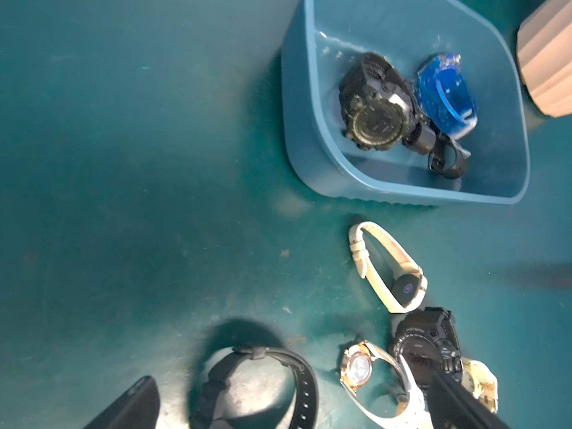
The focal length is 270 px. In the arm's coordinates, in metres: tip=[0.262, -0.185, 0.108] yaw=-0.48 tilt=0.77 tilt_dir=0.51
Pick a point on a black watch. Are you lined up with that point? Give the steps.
Black watch: at (259, 353)
Where the gripper would land if lowered vertically: (226, 320)
Gap right in the picture ≈ 0.015 m
Gap up in the picture ≈ -0.016 m
Picture right, in the arm's axes = (cos(yaw), sin(yaw)) = (cos(-0.48), sin(-0.48)) = (0.887, -0.462)
Picture up, in the arm's axes = (-sin(yaw), cos(yaw)) = (0.462, 0.887)
Move = gap right × picture right + gap up × picture up = 0.015 × (0.887, -0.462) + (-0.016) × (0.462, 0.887) = (0.006, -0.021) m
New position = tip + move = (0.262, -0.185) + (0.006, -0.021) = (0.268, -0.206) m
Distance to move = √(0.006² + (-0.021)²) = 0.022 m
Lined up (within 0.02 m)? 0.022 ≥ 0.02, so no
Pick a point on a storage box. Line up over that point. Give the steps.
Storage box: at (298, 131)
Where the gripper would land if lowered vertically: (226, 320)
Gap right in the picture ≈ 0.034 m
Gap up in the picture ≈ 0.115 m
Picture right, in the arm's axes = (cos(yaw), sin(yaw)) = (cos(-0.48), sin(-0.48)) = (0.887, -0.462)
Picture up, in the arm's axes = (-sin(yaw), cos(yaw)) = (0.462, 0.887)
Move = gap right × picture right + gap up × picture up = 0.034 × (0.887, -0.462) + 0.115 × (0.462, 0.887) = (0.083, 0.086) m
New position = tip + move = (0.262, -0.185) + (0.083, 0.086) = (0.345, -0.099) m
Distance to move = √(0.083² + 0.086²) = 0.120 m
Lined up before moving (within 0.02 m)? 0.120 ≥ 0.02, so no
